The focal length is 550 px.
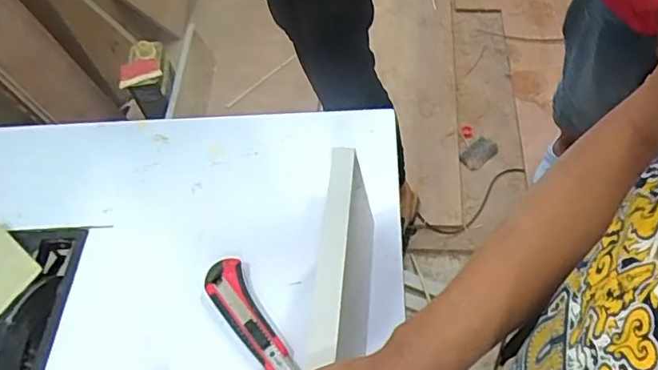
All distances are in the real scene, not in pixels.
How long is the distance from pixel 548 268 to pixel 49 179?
633 mm

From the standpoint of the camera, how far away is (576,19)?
94.0cm

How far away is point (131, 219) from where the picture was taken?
0.721 meters

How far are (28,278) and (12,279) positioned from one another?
0.056ft

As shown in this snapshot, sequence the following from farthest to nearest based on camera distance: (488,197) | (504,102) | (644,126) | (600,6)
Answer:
1. (504,102)
2. (488,197)
3. (600,6)
4. (644,126)

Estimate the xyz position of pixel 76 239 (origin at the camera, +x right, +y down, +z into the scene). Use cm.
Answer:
(-29.9, 6.3, 71.9)

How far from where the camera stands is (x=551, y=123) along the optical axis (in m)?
1.670

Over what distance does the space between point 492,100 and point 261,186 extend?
127.4 centimetres

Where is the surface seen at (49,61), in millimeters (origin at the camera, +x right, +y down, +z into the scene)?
(-680, -311, 1445)

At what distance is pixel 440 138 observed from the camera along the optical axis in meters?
1.735

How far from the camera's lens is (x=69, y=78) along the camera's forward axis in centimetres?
150.4

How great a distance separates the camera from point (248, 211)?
736 mm

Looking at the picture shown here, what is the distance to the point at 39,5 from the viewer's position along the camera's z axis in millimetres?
1426

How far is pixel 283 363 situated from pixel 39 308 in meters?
0.269

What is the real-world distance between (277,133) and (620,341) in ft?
1.888

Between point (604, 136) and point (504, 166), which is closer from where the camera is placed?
point (604, 136)

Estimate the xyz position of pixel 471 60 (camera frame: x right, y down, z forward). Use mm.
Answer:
(510, -443, 1886)

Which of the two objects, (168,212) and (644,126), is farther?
(168,212)

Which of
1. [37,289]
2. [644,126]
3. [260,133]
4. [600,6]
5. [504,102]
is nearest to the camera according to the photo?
[644,126]

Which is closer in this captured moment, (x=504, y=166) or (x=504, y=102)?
(x=504, y=166)

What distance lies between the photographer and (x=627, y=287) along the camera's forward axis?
253mm

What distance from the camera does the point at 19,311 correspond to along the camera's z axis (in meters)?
0.626

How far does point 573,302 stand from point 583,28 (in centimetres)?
80.5
